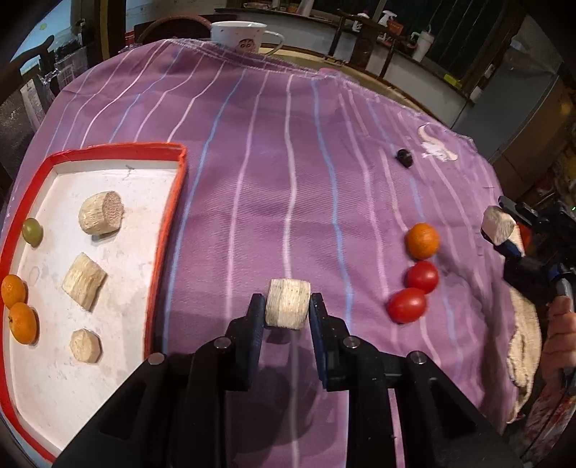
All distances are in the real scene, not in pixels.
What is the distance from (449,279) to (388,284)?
9.6 cm

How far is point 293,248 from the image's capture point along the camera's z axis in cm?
17.0

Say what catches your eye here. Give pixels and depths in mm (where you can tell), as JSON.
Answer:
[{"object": "dark grape", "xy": [405, 157], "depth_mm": 260}, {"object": "pale woven mat", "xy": [524, 346]}, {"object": "white mug", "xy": [239, 36]}, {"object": "green grape", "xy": [32, 231]}, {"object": "red-rimmed white tray", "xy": [158, 238]}, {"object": "purple striped cloth", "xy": [288, 162], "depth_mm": 209}]

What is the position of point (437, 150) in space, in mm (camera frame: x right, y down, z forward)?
(283, -173, 320)

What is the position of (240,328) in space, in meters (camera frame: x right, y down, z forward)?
(-0.020, 0.037, 0.089)

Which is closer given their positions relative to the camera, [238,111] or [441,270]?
[441,270]

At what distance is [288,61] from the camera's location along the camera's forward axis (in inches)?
16.25

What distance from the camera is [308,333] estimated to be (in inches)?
5.72

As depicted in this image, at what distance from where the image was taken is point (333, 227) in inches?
7.40

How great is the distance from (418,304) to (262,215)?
0.145 m

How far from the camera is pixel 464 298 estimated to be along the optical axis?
0.190m

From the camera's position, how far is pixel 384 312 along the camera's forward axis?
6.35 inches

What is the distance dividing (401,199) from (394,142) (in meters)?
0.137

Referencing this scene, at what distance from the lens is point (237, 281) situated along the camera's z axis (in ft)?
0.494

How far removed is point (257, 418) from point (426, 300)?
156 millimetres

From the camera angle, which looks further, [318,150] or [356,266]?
[318,150]

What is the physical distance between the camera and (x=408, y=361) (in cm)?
6.2

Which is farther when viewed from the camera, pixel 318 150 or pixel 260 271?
pixel 318 150
